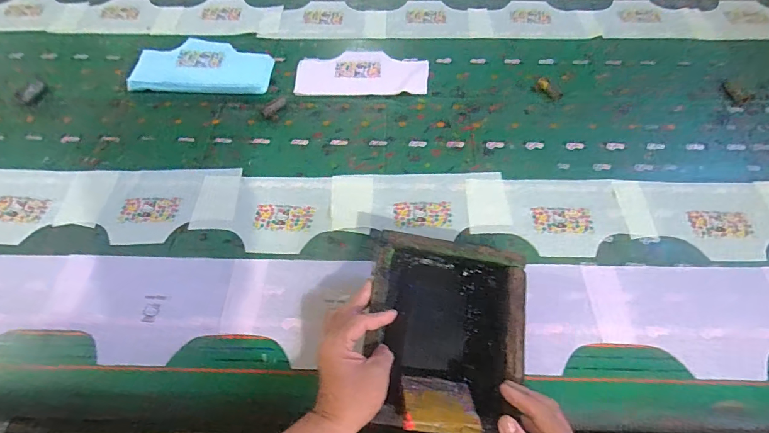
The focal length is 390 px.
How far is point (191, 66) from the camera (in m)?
0.880
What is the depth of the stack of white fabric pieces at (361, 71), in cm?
87.8
